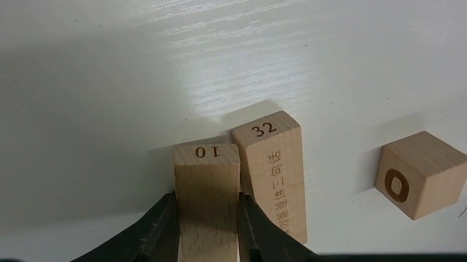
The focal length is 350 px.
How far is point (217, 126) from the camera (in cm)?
13.8
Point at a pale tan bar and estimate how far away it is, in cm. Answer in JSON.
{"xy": [207, 232], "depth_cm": 14.3}
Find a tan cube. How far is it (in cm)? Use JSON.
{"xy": [422, 176], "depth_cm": 16.2}
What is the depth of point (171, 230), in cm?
11.6
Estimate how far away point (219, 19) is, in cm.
11.5
